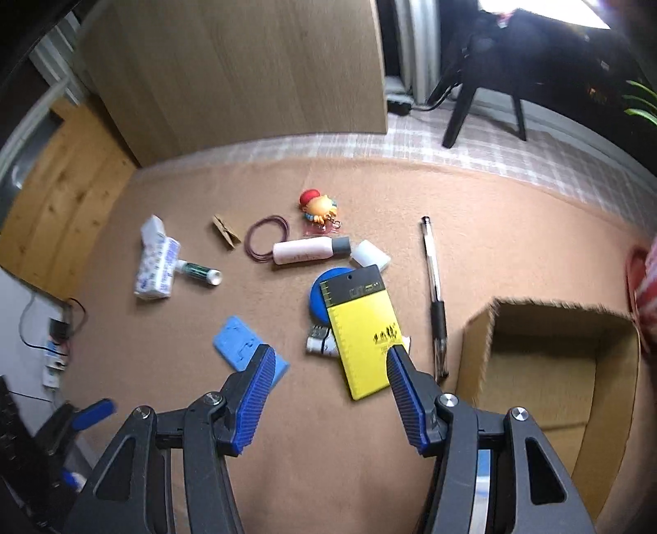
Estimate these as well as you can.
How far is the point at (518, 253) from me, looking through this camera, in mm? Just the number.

189

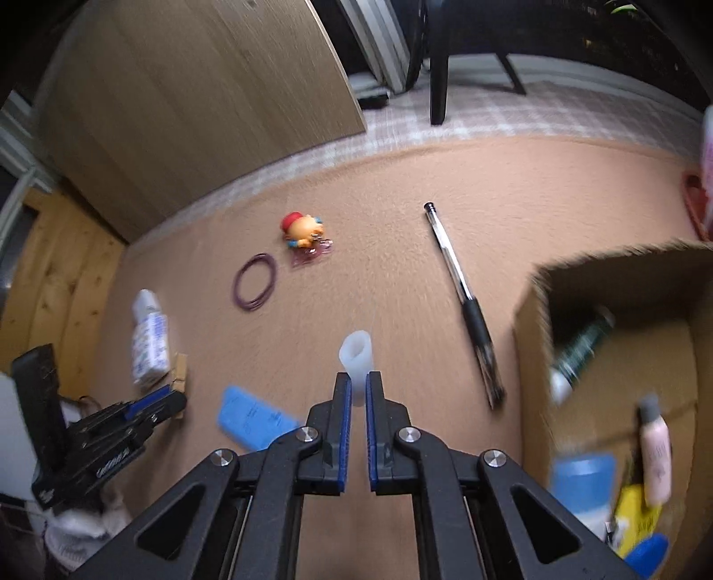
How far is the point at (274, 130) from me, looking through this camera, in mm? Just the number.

272

